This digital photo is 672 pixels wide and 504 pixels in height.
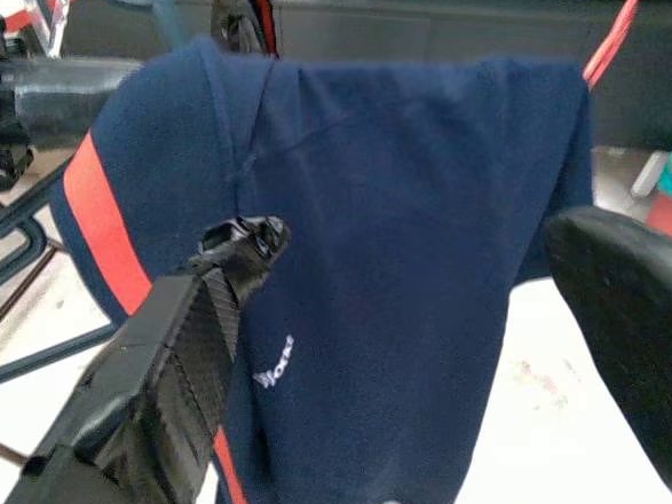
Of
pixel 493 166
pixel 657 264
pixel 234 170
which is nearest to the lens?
pixel 657 264

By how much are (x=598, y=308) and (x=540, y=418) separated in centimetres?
90.3

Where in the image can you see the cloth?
(400,188)

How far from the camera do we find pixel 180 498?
0.218 ft

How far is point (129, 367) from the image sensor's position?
2.44 inches

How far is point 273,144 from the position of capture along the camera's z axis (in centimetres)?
16.3

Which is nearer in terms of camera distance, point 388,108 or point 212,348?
point 212,348

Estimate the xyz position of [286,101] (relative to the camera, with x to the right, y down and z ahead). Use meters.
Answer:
(-0.018, -0.054, 0.164)

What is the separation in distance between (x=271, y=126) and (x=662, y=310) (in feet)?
0.423

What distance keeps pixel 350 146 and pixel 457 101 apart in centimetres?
5.2

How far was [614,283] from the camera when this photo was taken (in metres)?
0.077

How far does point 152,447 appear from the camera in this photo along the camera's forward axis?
0.062 meters

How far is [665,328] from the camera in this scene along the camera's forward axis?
0.069 meters

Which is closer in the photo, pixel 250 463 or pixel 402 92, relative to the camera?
pixel 402 92

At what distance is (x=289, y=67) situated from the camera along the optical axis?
0.166 meters

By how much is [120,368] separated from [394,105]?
6.21 inches

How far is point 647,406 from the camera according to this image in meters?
0.074

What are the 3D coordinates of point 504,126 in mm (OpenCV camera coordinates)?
(78, -58, 213)
